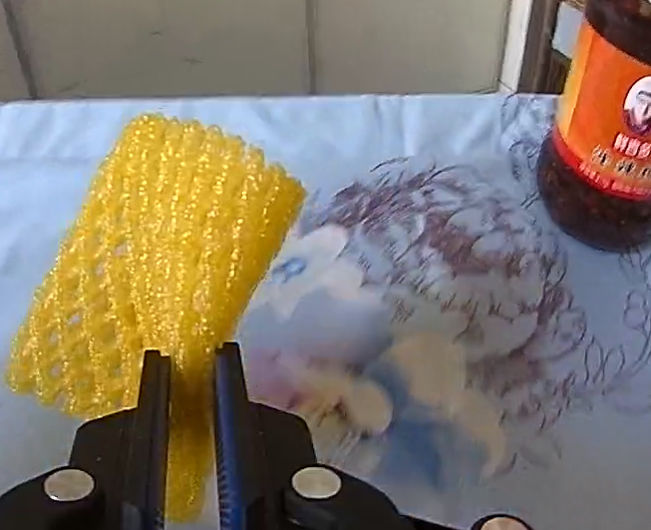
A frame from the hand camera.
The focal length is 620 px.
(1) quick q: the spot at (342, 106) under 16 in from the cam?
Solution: Yep.
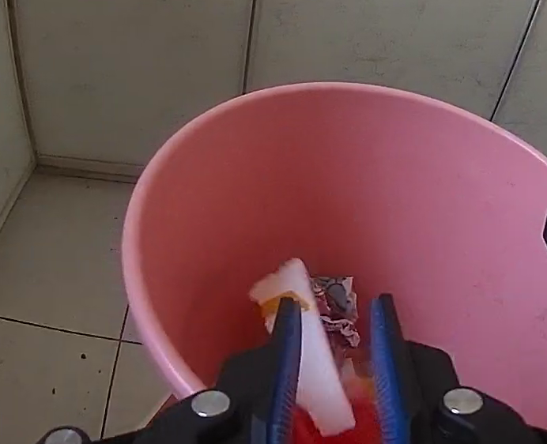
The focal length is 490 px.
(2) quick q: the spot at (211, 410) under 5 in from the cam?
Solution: Yep.
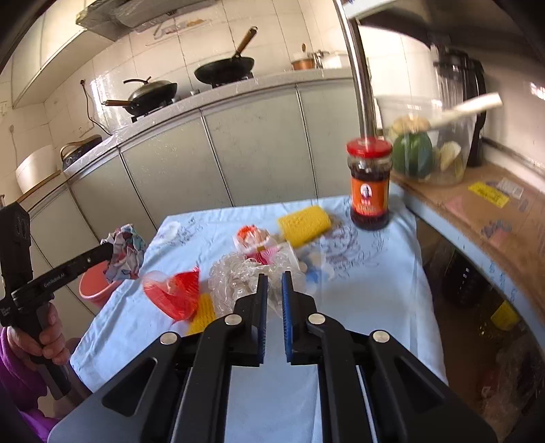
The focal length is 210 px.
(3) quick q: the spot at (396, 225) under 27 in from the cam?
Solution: Yep.
